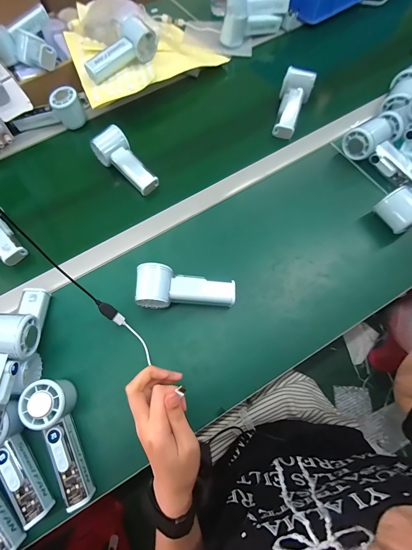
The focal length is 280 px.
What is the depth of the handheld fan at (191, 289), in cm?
42.5
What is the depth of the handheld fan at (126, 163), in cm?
53.8
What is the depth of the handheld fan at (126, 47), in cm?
56.3
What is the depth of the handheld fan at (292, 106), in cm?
56.2
